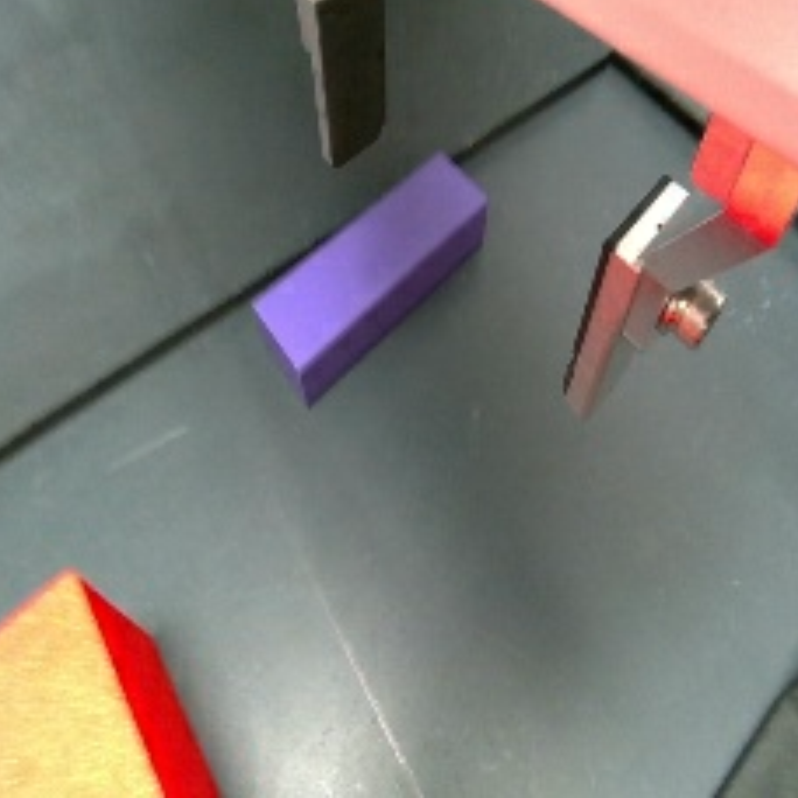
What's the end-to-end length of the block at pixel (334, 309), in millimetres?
100 millimetres
